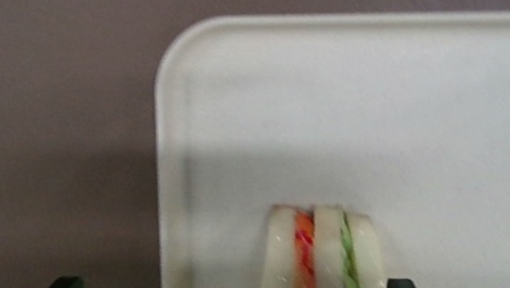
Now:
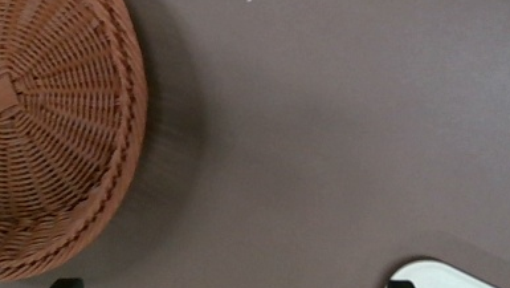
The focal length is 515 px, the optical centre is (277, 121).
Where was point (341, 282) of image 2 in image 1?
[106, 137]
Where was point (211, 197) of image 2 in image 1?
out of view
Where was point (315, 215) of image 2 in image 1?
[26, 55]
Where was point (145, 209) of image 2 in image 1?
out of view
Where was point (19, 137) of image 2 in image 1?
out of view
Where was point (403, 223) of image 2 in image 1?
[148, 0]
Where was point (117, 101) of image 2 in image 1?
out of view
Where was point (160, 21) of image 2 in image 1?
out of view
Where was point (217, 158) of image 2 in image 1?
out of view
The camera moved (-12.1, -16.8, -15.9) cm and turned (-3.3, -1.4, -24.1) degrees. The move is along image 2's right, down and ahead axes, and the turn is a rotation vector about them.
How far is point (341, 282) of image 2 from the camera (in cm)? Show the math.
Same point in image 1: (106, 137)
Lens distortion: small
Corrected for the turn = (106, 137) rotated by (3.3, 1.4, 24.1) degrees = (133, 40)
Shift in y = 40 − 282 = -242 px
Pixels from centre = 40 − 121 = -81 px
Depth = (focal length × move down − pixels from centre × move ahead) / shift = (515 × (-16.8) − (-81) × (-15.9)) / (-242) = (-8652 − 1287.9) / (-242) = -9939.9 / (-242) = 41.1 cm
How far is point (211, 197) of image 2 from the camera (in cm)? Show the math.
Same point in image 1: out of view, so can't triangulate
Depth ≈ 42.4 cm
